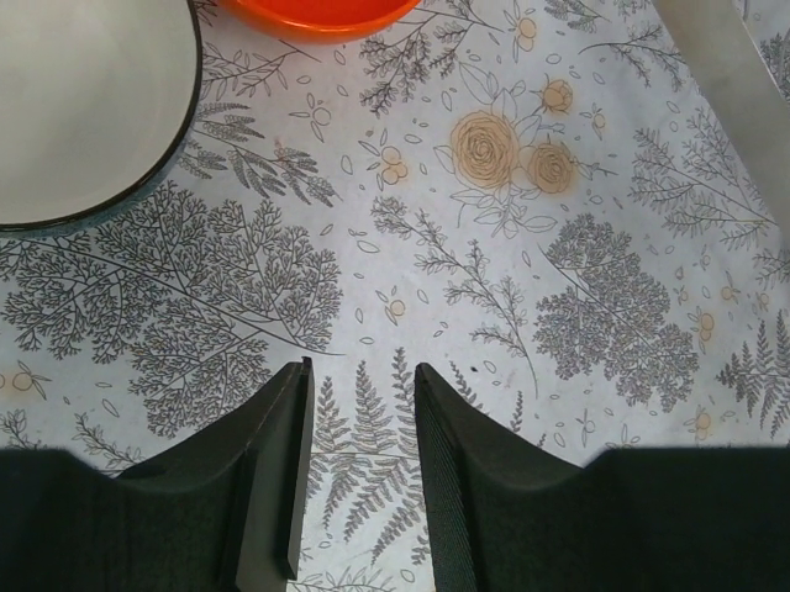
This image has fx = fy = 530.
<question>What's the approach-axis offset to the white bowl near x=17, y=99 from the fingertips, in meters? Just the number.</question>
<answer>0.107</answer>
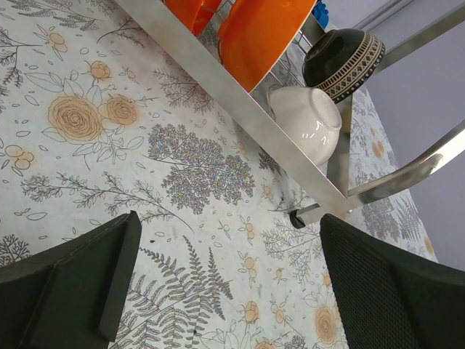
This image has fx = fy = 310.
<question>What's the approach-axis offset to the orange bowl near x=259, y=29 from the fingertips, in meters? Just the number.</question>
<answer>0.178</answer>
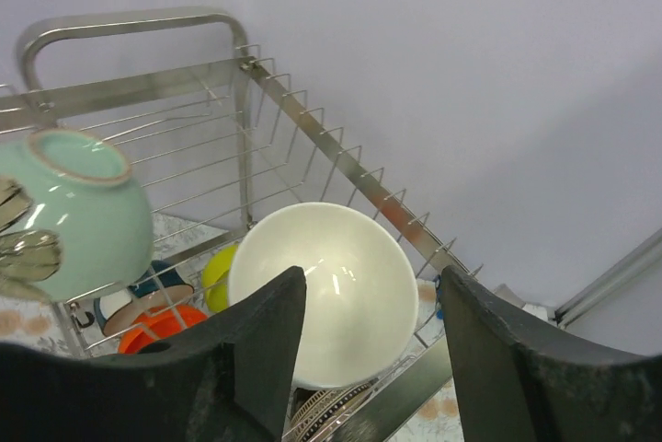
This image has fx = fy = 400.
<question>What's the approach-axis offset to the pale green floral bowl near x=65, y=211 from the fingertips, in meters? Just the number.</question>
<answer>0.061</answer>
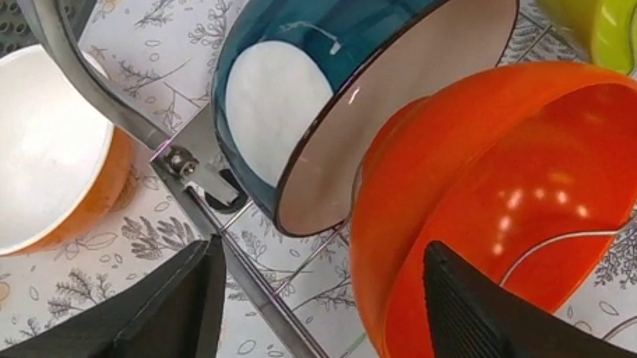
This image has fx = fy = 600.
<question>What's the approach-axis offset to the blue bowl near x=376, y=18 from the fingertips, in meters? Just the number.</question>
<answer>0.049</answer>
